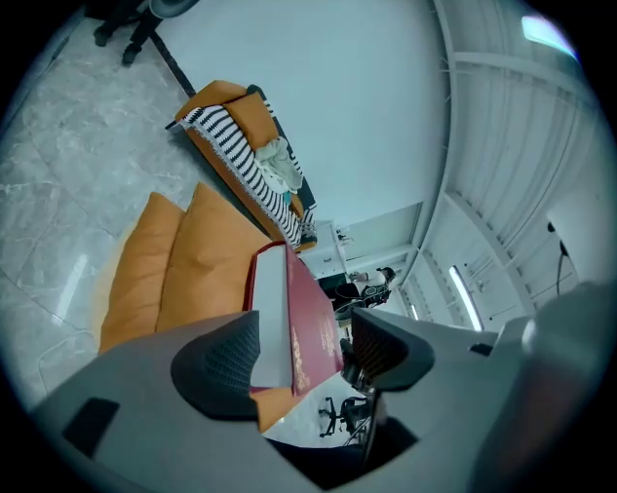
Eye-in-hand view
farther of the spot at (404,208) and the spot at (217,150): spot at (404,208)
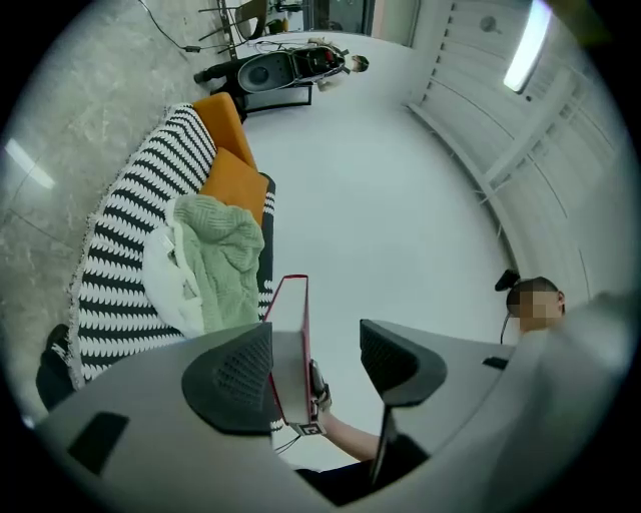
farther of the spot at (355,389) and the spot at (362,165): spot at (362,165)
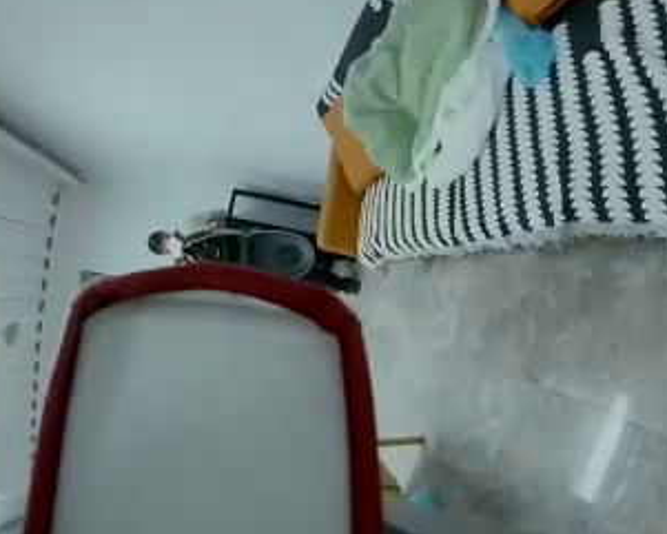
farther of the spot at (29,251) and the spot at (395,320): spot at (29,251)
